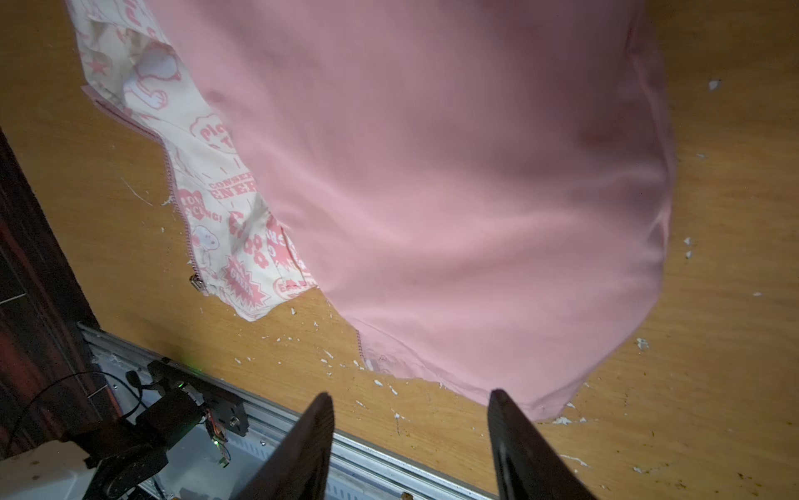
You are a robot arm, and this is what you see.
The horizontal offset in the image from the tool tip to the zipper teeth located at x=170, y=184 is 9.4 in left.
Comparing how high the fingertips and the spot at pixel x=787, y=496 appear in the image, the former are higher.
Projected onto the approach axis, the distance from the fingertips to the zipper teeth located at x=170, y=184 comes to 8.8 in.
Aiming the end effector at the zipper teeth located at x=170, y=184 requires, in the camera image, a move up.
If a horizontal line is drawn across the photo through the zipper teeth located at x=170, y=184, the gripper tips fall below it.
